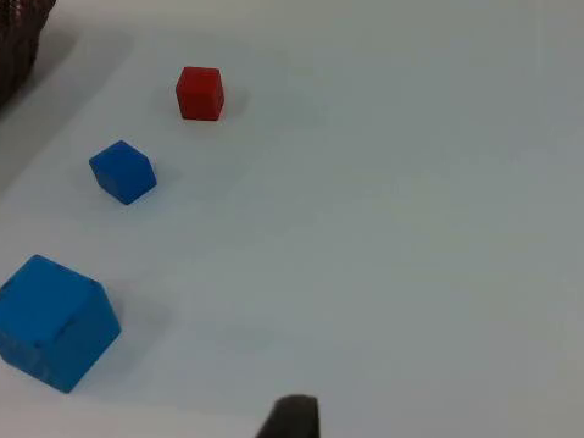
Drag the small blue cube at [124, 171] horizontally toward the nearest side edge of the frame. Which of its sides is at the back, left or right?
Answer: Right.
A lid slides in horizontally and hides the big blue cube at [49, 322] only after hiding the small red cube at [199, 92]. From which side of the image does it enter: left or right?
Answer: Right.
If an object at the centre and the small red cube at [199, 92] were listed from right to left, would the small red cube at [199, 92] be listed after or before the centre object?
Answer: After.
